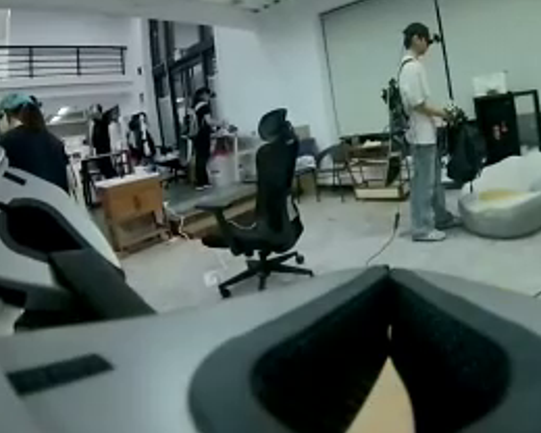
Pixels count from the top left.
Identify whichever of pixel (234, 265) and pixel (207, 230) lies farther from the camera.
pixel (207, 230)

Is pixel (510, 136) in front of pixel (346, 98), as seen from the camera? (yes/no)
yes

Estimate depth: pixel (275, 123).
176 cm

What depth does the camera see pixel (377, 211) at?
298 cm

Range to pixel (315, 246)?
261 cm

